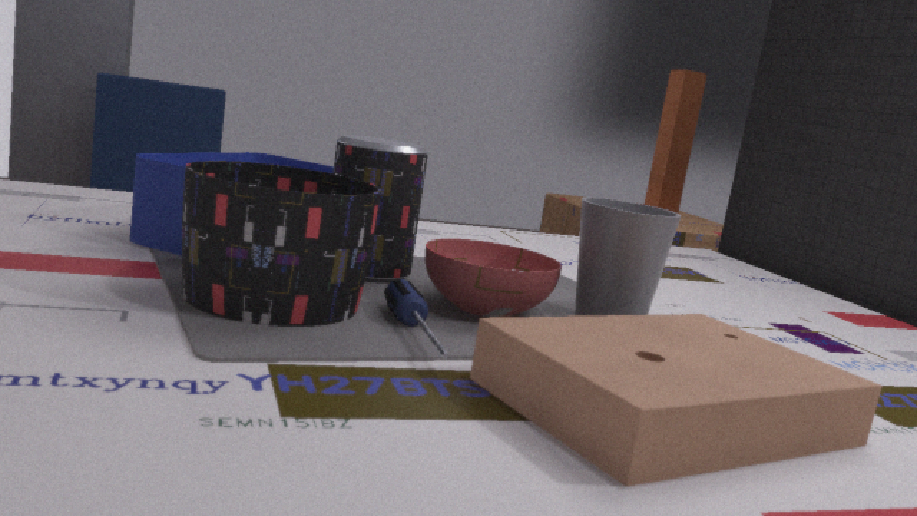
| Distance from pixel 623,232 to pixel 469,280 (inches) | 4.5 |
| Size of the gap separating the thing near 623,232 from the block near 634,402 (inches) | 1.6 |
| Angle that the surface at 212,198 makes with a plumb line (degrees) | 1 |
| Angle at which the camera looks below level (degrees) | 11 |
